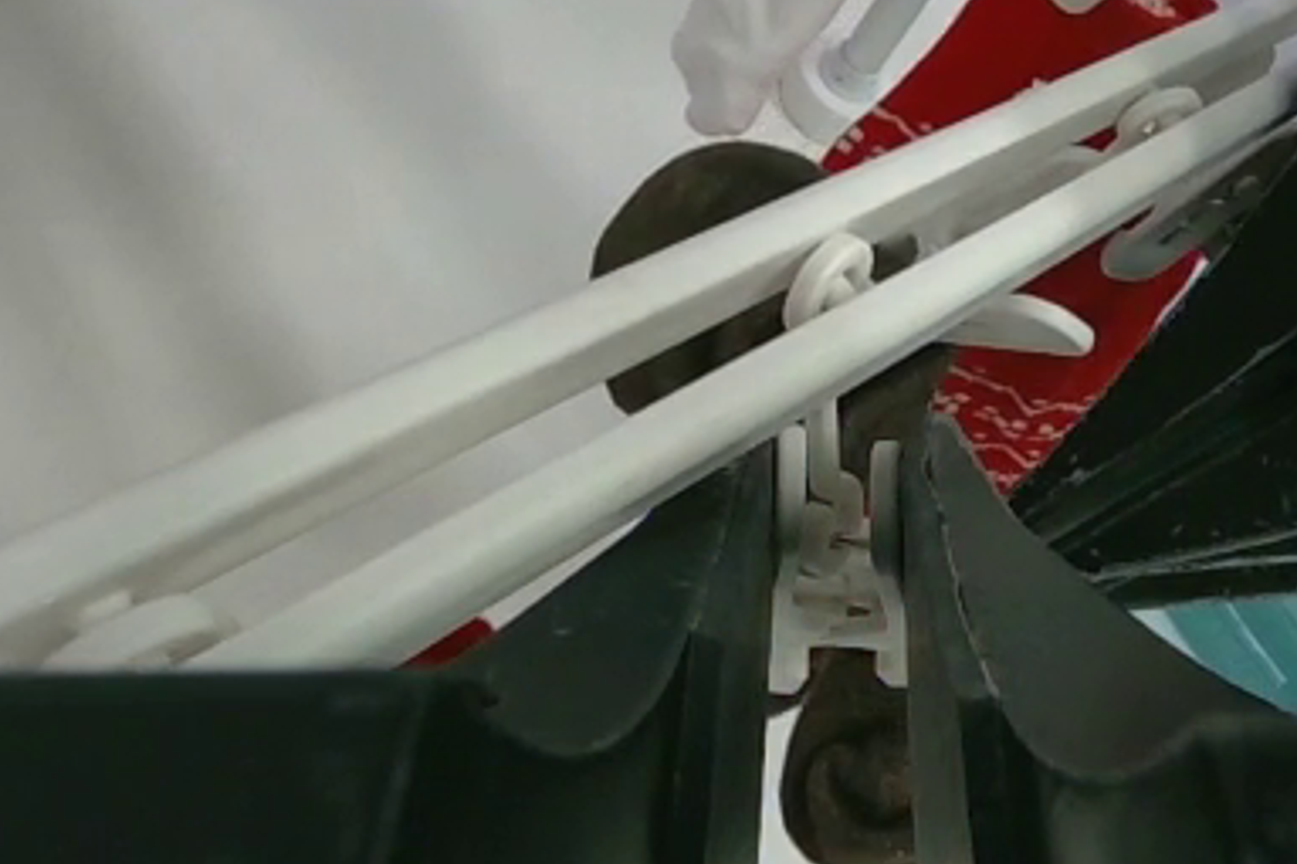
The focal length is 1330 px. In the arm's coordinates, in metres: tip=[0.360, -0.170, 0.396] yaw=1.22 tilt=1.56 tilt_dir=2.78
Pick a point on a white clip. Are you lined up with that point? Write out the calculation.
White clip: pixel (841, 621)
Spot straight below the gripper: (835, 450)
Error right in the image ≈ 0.006 m
Error up in the image ≈ -0.015 m
Image right, in the arm's axes = (cos(yaw), sin(yaw)) = (cos(1.22), sin(1.22)) = (0.344, 0.939)
Image up, in the arm's axes = (-sin(yaw), cos(yaw)) = (-0.939, 0.344)
Move = error right · image right + error up · image up = 0.006 · (0.344, 0.939) + (-0.015) · (-0.939, 0.344) = (0.016, 0.000) m
Goal = tip + move = (0.360, -0.170) + (0.016, 0.000) = (0.376, -0.170) m
Length of the move = √(0.016² + 0.000²) = 0.016 m
Lined up (within 0.02 m)? 0.016 < 0.02, so yes
